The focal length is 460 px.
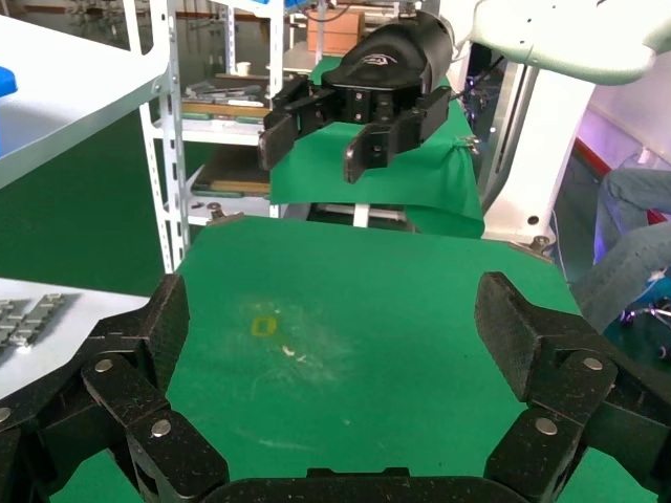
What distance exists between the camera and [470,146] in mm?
1308

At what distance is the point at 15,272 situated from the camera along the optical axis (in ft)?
5.955

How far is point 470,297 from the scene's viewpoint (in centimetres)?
68.7

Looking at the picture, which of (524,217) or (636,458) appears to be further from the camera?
(524,217)

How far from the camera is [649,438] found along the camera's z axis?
100mm

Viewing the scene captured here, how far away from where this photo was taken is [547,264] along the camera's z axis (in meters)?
0.776

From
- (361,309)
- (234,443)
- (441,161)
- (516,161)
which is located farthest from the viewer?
(516,161)

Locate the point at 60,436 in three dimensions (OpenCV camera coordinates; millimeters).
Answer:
(-58, 39, 91)

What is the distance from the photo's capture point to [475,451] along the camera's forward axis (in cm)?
46.8

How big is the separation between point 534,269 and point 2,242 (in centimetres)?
222.9

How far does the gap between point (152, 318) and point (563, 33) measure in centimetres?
57.2

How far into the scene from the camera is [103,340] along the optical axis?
0.366ft

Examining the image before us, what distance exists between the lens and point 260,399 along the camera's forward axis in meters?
0.489

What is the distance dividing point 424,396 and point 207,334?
27.1 centimetres

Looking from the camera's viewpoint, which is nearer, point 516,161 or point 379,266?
point 379,266

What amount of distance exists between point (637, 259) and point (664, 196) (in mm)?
419

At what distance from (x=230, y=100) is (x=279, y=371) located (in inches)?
53.24

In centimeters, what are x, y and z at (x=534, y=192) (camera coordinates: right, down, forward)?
(82.2, -24.7, 197.1)

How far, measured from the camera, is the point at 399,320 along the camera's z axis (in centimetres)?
62.7

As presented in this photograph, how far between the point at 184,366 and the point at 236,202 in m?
1.268

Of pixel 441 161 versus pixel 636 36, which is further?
pixel 441 161

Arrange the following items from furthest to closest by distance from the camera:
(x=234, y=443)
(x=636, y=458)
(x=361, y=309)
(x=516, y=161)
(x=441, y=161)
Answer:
(x=516, y=161) > (x=441, y=161) > (x=361, y=309) > (x=234, y=443) > (x=636, y=458)

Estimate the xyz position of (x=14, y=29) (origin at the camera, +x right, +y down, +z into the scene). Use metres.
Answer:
(-0.400, -0.276, 0.535)
